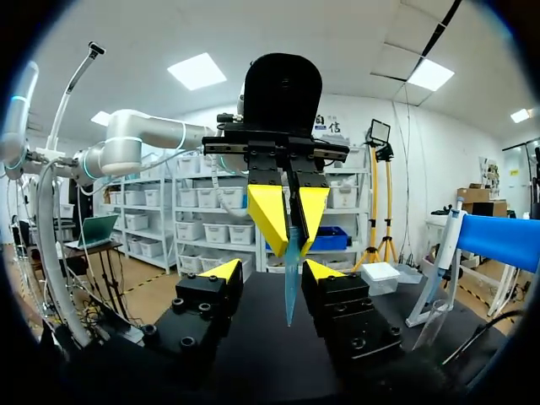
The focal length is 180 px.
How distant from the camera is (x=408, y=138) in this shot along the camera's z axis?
2.037 m

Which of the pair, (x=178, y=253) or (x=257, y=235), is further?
(x=178, y=253)

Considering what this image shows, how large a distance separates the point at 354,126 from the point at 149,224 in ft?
12.538

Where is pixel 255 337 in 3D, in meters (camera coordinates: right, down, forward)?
(-0.040, 0.309, 0.301)

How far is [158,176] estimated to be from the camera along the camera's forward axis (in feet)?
7.081

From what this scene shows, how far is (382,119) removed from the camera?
2.141 meters

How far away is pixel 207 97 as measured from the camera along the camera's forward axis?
2.346 metres

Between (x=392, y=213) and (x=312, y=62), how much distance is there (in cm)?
223.4

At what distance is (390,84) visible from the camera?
1729mm

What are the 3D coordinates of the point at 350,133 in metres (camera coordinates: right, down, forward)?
(1.083, -0.899, 2.226)

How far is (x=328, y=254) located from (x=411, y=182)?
1.650 meters

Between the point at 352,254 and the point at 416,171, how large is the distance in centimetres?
161.6

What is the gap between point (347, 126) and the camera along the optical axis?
223.7cm

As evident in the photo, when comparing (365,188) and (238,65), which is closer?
(238,65)

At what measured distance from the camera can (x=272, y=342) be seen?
0.932 feet

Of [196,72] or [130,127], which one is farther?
[196,72]

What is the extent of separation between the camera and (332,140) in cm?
226.5

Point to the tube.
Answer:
[288, 287]
